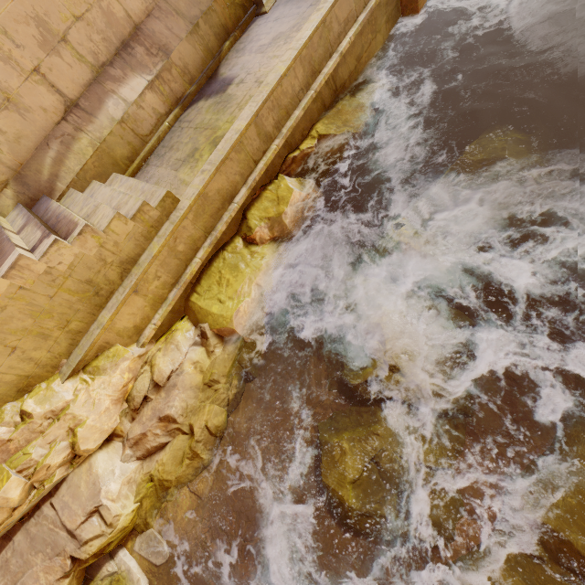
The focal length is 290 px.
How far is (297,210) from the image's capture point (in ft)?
18.4

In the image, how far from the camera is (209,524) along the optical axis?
405cm

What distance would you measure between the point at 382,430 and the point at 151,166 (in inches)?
244

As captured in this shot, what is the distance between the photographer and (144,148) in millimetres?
6043

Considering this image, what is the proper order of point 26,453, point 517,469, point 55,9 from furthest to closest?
point 55,9 > point 26,453 > point 517,469

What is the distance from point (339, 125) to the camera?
232 inches

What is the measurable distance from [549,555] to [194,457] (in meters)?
4.17

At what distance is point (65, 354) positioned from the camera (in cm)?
427

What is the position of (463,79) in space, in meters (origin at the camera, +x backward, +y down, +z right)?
(-6.34, -4.61, 3.71)

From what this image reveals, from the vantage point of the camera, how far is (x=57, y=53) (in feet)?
16.3

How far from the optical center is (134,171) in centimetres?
597

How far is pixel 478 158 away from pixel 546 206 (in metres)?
1.25

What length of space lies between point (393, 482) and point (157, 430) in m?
3.39

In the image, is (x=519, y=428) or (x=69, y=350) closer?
(x=519, y=428)

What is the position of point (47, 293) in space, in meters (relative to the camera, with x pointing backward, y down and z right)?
(-3.85, 0.02, -3.23)

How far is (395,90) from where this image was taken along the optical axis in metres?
6.49

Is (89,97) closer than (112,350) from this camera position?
No

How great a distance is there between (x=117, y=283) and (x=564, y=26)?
9.58 meters

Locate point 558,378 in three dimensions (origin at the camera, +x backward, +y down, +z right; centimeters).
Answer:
(-335, 99, 305)

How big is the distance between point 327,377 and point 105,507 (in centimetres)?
352

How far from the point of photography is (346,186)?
6395 millimetres

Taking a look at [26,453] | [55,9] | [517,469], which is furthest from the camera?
[55,9]

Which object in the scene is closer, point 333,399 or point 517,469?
point 517,469
